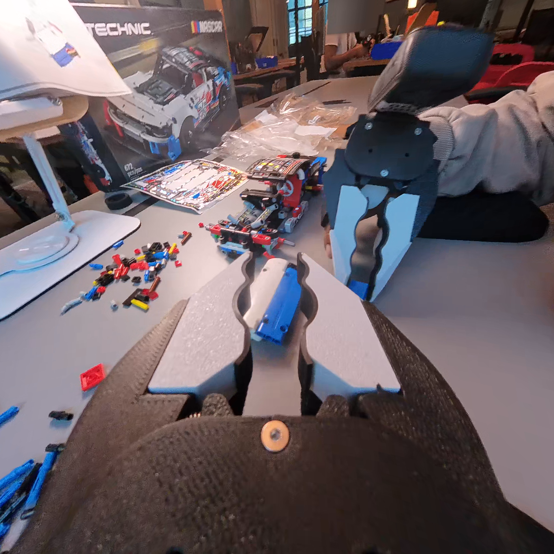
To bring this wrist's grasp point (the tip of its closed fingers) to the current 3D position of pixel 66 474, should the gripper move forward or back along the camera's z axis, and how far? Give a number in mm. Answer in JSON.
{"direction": "back", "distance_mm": 105}

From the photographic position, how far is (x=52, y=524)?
4.1cm

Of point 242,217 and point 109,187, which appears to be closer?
point 242,217

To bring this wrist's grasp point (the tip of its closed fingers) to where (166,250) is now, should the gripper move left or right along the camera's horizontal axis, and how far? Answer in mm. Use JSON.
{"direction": "left", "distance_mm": 149}

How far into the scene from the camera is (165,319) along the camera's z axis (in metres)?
0.085

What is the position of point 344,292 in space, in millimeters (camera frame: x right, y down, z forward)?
(29, 7, 100)

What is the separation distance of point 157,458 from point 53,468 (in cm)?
18.3

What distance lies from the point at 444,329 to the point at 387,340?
16.2 centimetres

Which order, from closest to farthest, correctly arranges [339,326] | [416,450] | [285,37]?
1. [416,450]
2. [339,326]
3. [285,37]

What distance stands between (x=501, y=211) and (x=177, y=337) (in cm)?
37.7

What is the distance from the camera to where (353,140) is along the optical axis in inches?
7.94

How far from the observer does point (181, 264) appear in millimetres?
293

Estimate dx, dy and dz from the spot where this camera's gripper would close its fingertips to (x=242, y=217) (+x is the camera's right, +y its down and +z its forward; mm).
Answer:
(-45, -64, 150)

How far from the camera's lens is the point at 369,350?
0.243 feet

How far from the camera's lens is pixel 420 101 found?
155mm

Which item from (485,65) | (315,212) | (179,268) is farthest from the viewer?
(315,212)

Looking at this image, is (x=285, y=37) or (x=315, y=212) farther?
(x=285, y=37)

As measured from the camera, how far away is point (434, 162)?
20.0 cm

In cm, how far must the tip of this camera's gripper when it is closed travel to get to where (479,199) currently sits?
31.1

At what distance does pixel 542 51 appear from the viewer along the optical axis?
2.861 metres

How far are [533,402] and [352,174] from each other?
210mm

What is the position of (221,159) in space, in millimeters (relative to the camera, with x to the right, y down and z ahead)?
(-141, -298, 590)

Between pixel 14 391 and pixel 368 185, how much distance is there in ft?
1.162

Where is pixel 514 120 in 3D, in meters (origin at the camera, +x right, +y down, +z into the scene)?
(0.251, -0.166, 0.246)

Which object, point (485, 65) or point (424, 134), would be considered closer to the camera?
point (485, 65)

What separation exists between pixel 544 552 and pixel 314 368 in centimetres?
14.0

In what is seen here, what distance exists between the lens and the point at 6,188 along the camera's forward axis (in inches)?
51.94
